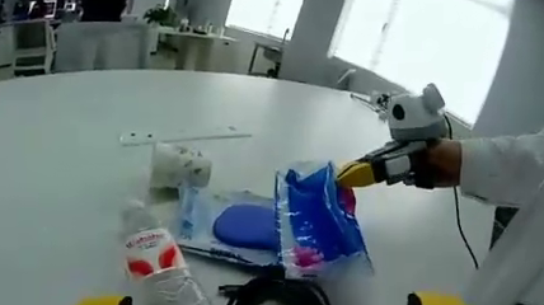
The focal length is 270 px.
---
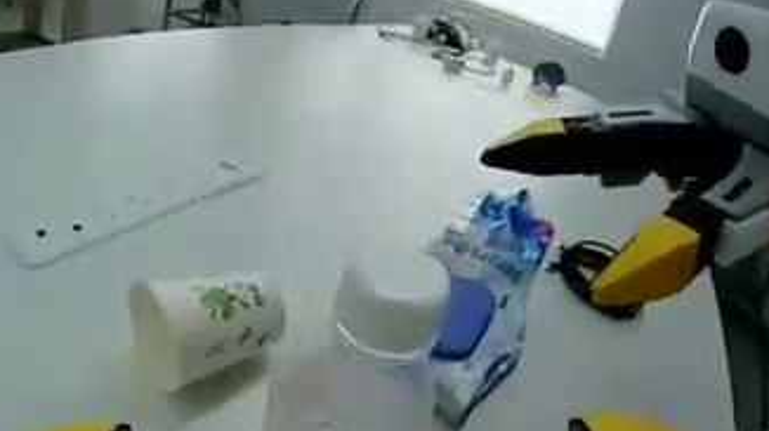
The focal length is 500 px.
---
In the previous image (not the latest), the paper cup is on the left.
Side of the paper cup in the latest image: left.
